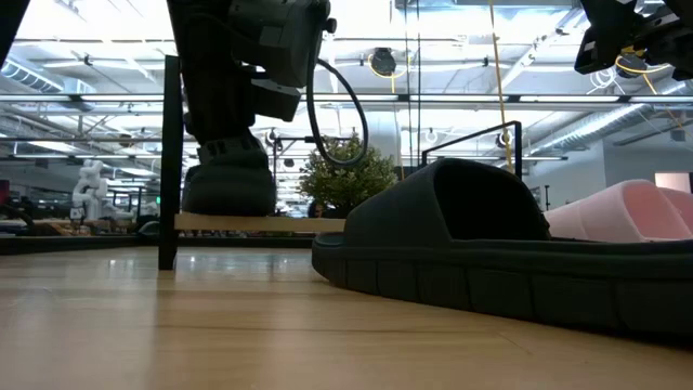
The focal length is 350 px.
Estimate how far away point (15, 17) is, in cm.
38.1
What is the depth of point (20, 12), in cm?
38.3
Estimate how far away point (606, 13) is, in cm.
34.0
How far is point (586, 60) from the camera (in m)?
0.41
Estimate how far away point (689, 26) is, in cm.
29.4
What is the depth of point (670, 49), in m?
0.34
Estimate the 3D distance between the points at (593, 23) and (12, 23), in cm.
60.2
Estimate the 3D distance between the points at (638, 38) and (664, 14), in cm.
2.6
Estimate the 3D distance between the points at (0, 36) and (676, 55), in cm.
68.0
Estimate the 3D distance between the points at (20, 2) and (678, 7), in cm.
63.0
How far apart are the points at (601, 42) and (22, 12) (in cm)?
61.3
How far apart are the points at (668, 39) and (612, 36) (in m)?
0.04
